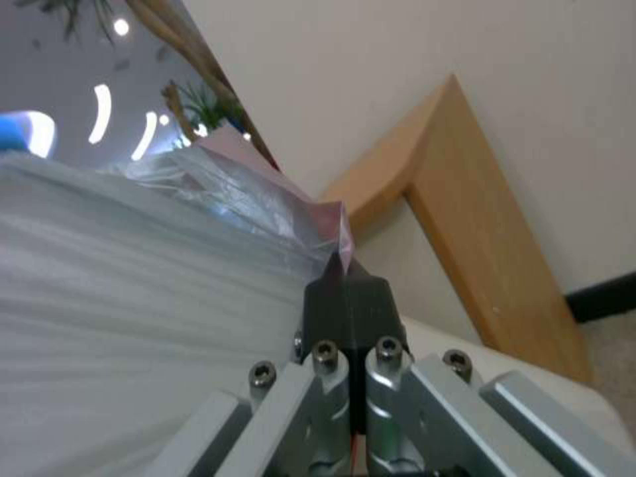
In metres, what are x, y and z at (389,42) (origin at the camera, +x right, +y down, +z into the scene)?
(0.132, -0.278, 0.605)

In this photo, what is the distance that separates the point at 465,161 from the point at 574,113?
0.864 ft

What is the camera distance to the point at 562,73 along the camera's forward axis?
1.705 feet

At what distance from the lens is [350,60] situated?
2.123 feet

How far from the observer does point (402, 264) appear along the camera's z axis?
1.142ft

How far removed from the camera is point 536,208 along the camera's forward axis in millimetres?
608

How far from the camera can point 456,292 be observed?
325 mm

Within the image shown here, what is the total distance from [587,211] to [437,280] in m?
0.441

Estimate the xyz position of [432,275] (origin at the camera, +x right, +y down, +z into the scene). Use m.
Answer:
(0.119, 0.029, 0.338)

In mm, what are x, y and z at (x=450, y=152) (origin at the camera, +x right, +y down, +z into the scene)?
(162, -80, 399)

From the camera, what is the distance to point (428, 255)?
328mm

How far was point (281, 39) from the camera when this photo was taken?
693mm

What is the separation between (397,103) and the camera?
2.102 feet

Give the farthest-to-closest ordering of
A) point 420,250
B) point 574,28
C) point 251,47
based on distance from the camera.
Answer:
point 251,47, point 574,28, point 420,250

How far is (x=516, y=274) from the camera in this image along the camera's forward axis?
42.9 centimetres

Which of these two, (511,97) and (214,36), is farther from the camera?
(214,36)

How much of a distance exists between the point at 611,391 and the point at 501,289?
1.063 feet

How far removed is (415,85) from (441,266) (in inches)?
15.11

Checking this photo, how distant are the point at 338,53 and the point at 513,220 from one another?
1.308 feet

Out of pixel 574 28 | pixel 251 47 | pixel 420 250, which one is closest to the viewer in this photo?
pixel 420 250

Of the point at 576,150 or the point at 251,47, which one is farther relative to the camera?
the point at 251,47

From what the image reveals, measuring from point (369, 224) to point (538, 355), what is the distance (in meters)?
0.248

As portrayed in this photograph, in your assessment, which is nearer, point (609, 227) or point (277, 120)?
point (609, 227)
